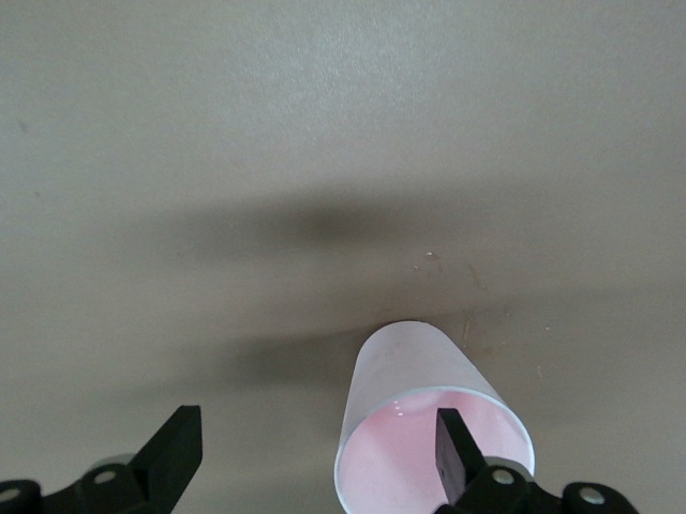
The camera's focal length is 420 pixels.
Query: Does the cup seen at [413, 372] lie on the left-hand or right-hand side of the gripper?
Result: right
